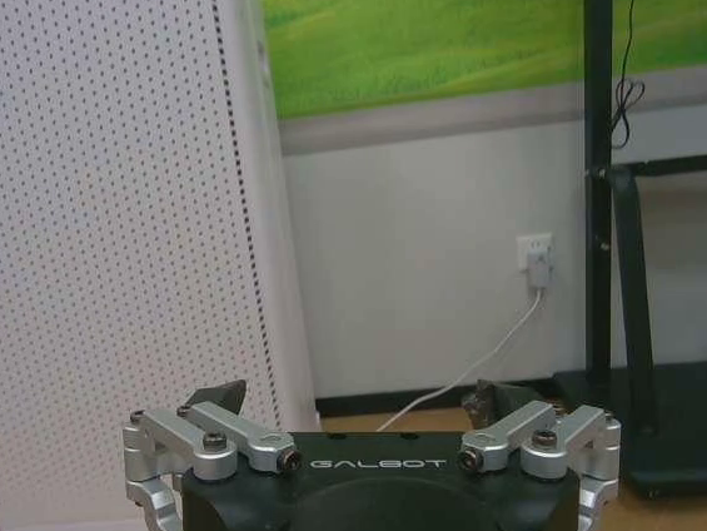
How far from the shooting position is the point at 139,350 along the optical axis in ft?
2.50

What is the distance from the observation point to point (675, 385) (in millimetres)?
1120

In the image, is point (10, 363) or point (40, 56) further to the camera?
point (10, 363)

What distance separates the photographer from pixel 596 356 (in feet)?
3.73

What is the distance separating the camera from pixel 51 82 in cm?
68.3

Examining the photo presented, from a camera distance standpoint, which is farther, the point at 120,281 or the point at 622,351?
the point at 622,351

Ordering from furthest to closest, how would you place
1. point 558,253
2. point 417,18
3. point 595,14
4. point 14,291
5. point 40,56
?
point 558,253 > point 417,18 > point 595,14 > point 14,291 > point 40,56

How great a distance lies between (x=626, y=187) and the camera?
3.108ft

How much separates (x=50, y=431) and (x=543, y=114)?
1.18 metres

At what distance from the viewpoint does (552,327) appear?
49.12 inches

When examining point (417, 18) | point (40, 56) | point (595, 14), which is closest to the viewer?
point (40, 56)

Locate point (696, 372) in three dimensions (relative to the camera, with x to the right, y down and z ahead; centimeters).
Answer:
(80.2, 25.1, 116.8)

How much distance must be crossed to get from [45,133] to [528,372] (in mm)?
1159

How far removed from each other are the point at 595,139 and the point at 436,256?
420mm

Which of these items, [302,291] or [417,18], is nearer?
[417,18]

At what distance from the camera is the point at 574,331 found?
1249mm

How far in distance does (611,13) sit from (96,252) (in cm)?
104.2

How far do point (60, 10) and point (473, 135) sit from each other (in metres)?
0.84

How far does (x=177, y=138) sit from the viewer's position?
699 millimetres

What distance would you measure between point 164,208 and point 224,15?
0.924 feet

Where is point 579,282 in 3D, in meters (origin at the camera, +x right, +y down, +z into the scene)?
(0.555, 0.042, 1.224)

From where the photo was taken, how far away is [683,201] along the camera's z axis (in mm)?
1181

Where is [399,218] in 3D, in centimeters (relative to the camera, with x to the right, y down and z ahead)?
(11.1, -11.2, 119.7)
